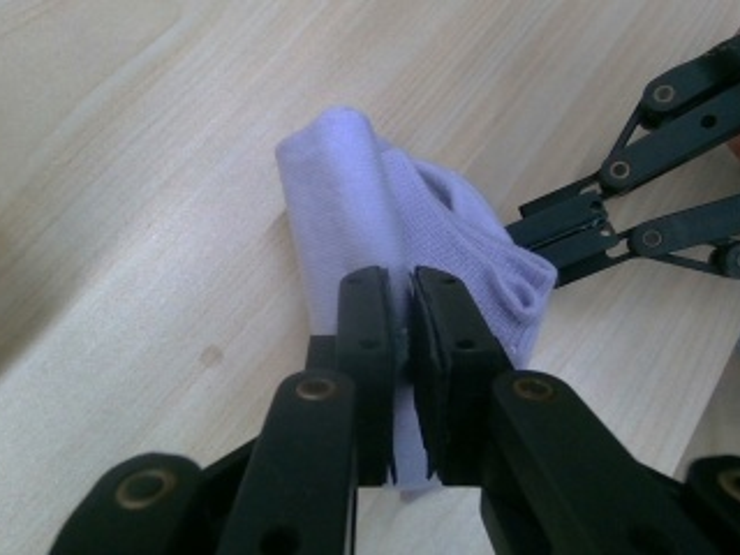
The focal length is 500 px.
From the viewpoint of this photo, point (267, 70) is 6.5 in away.
Between point (380, 468) and point (12, 77), the one lying at greater depth is point (12, 77).
distance from point (52, 28) to point (452, 468) is roughly 6.7 in
The photo places point (292, 179) at a depth of 4.6 in.
Between point (452, 468) and point (174, 278), the one lying at greater depth is point (174, 278).
Along the camera's viewing axis, point (52, 28) is 5.9 in out.
